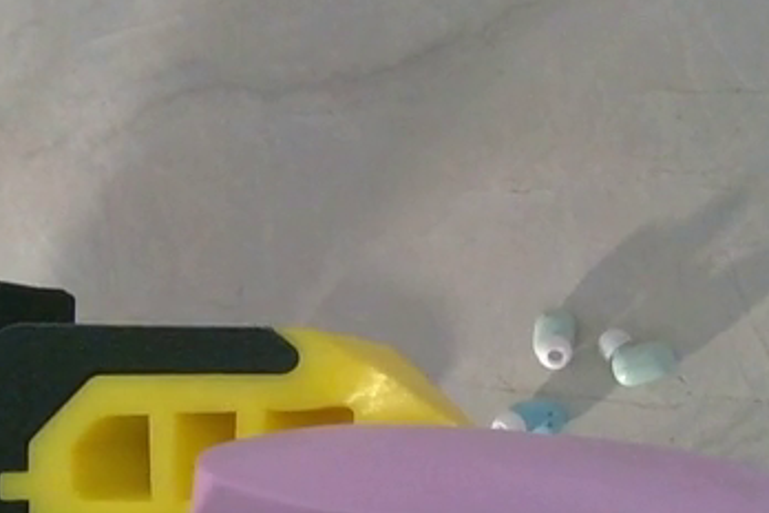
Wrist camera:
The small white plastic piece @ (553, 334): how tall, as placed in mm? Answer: 20
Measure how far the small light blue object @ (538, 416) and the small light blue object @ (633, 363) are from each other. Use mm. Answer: 40
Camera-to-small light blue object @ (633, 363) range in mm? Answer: 311
